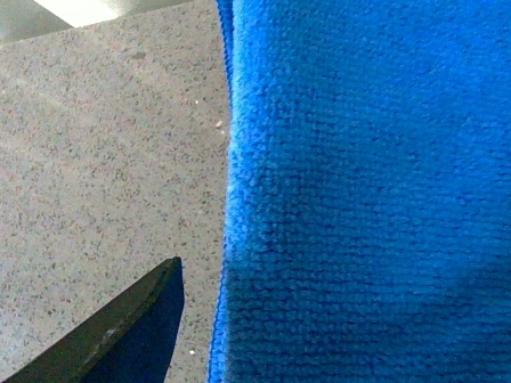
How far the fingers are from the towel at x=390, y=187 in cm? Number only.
2.3

